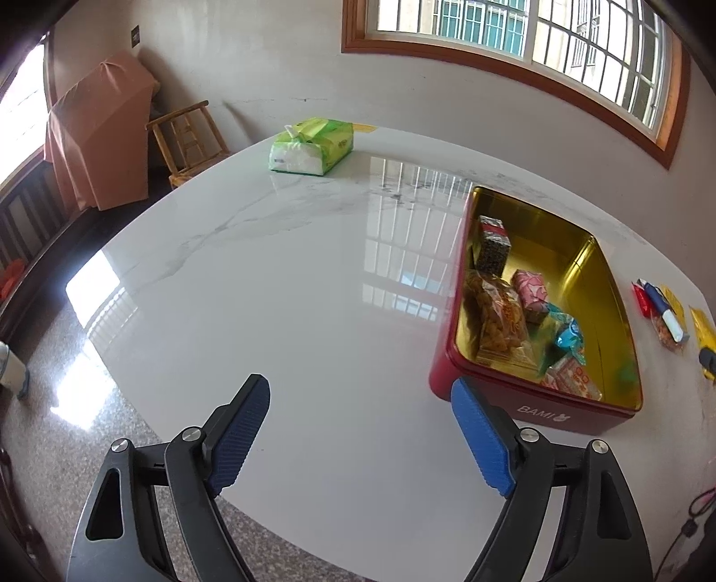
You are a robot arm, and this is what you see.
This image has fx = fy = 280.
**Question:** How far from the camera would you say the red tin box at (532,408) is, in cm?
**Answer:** 14.4cm

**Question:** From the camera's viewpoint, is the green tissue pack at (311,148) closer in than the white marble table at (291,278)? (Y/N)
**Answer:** N

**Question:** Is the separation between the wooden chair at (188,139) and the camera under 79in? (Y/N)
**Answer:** Y

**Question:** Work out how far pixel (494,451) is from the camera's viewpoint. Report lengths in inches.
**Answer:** 2.7in

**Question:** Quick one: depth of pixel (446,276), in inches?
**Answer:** 9.9in

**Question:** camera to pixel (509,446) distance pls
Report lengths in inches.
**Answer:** 2.5in

